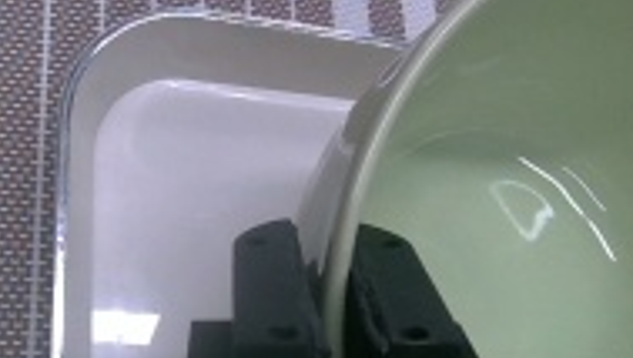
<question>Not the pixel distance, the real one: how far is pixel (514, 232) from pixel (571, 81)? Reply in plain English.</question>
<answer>About 3.9 centimetres apart.</answer>
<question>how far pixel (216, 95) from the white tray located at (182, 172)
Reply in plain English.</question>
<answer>About 2.2 centimetres, straight-line.</answer>
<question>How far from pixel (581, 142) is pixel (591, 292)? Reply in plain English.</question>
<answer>roughly 3.8 centimetres</answer>
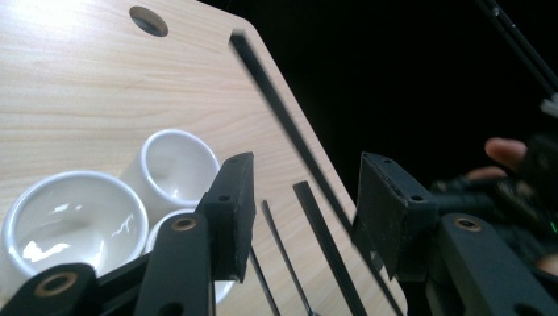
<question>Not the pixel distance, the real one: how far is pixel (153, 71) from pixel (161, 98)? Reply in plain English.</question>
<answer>About 3.8 centimetres apart.</answer>
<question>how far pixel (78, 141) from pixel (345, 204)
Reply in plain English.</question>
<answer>About 37.9 centimetres, straight-line.</answer>
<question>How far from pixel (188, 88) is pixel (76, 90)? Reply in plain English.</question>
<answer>roughly 12.6 centimetres</answer>
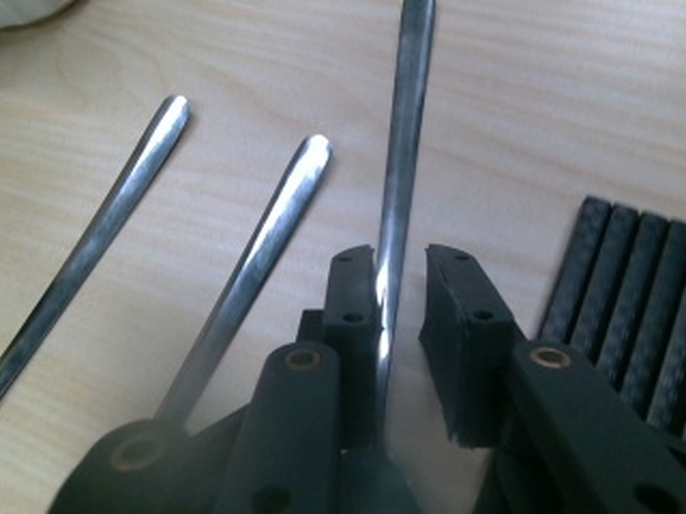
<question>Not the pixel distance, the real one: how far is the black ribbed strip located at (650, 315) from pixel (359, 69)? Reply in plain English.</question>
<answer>About 10.2 centimetres apart.</answer>
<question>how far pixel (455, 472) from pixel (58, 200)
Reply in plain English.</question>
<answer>About 12.8 centimetres, straight-line.</answer>
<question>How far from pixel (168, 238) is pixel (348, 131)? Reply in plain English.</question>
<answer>roughly 5.8 centimetres</answer>
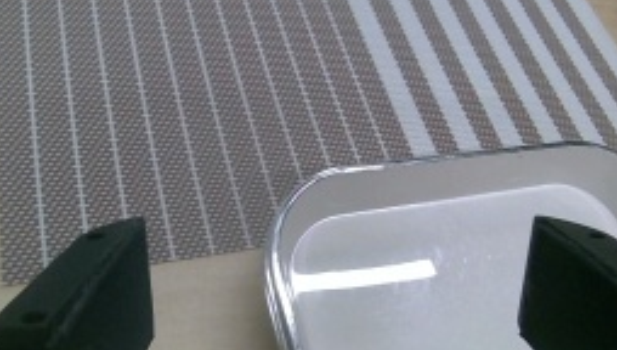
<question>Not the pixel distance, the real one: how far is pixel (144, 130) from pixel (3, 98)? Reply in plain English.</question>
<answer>About 4.9 centimetres apart.</answer>
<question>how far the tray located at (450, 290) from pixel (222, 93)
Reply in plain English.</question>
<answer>About 11.3 centimetres, straight-line.</answer>
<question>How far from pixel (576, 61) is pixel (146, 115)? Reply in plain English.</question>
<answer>roughly 21.8 centimetres</answer>
